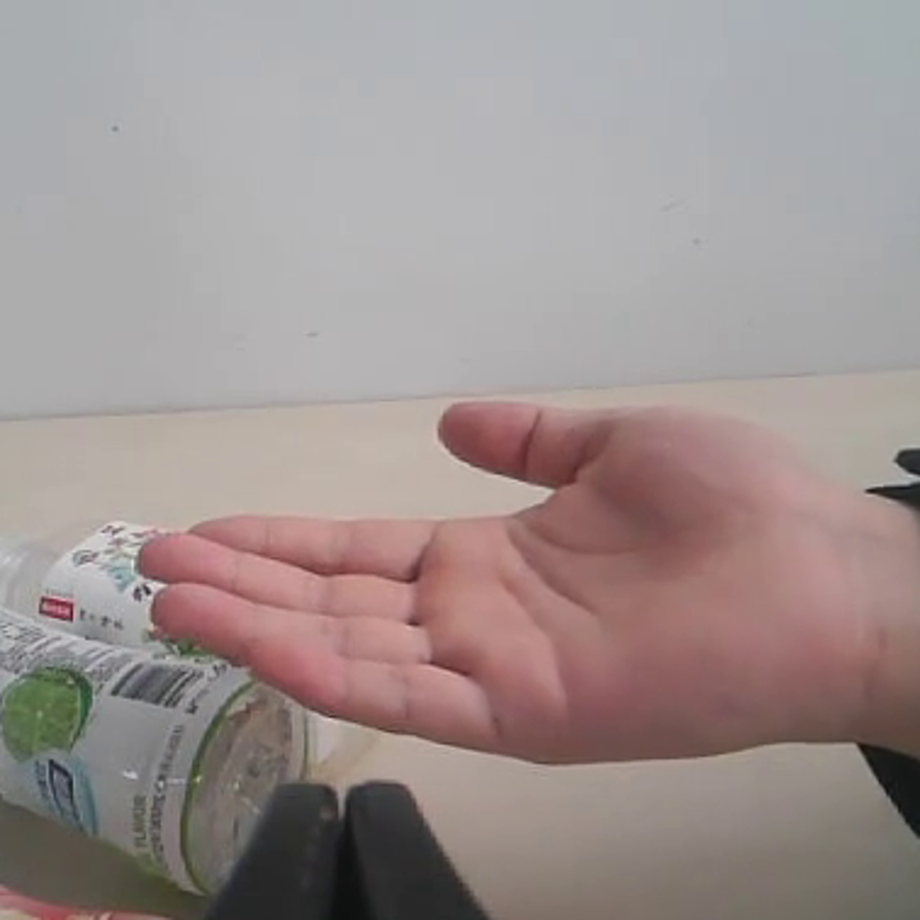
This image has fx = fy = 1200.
Seen from the wrist camera, the barcode near (147, 682) is offset from the fingertips by 2 in left.
For the fingertips to be even with the barcode near (147, 682), the arm must advance 8 in.
